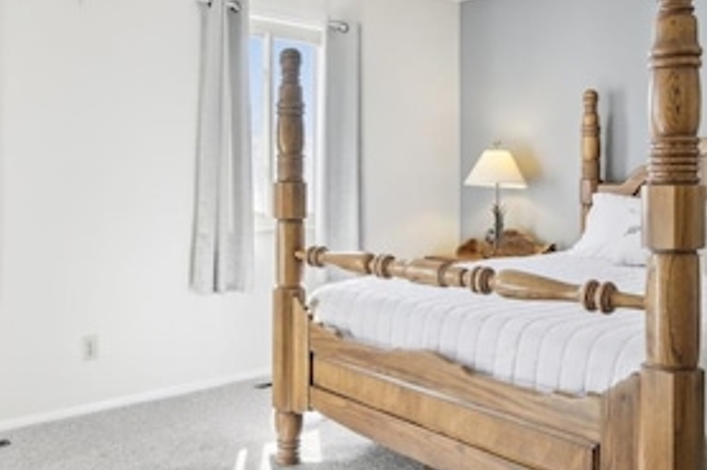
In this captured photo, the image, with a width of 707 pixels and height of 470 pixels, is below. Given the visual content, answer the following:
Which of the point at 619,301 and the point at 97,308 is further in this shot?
the point at 97,308

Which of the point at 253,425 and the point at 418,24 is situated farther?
the point at 418,24

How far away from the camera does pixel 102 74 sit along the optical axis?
11.8 ft

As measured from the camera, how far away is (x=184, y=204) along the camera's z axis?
392cm

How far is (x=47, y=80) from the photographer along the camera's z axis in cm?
343

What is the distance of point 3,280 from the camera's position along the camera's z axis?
337 centimetres

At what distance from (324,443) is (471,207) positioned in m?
2.54

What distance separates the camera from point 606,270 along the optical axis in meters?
3.39

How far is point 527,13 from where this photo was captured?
189 inches

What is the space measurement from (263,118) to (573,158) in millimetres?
1922

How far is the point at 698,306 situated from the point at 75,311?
2830 millimetres

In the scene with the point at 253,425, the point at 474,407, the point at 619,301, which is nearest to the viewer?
the point at 619,301

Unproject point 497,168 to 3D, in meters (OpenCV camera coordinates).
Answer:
(0.90, -0.42, 4.64)

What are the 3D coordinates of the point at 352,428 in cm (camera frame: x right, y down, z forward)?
(0, 67, 267)

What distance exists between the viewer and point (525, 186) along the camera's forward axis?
4.79m

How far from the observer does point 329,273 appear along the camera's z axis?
15.1 feet

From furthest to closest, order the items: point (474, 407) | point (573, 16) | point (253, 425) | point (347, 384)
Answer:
point (573, 16)
point (253, 425)
point (347, 384)
point (474, 407)

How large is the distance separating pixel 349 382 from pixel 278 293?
20.0 inches

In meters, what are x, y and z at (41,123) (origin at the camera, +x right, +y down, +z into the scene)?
(-1.44, -0.52, 3.43)

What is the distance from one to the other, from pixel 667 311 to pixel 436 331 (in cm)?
86

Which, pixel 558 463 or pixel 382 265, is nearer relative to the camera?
pixel 558 463

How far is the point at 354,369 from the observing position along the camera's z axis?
2.66 meters

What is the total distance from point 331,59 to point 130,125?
1.36 metres
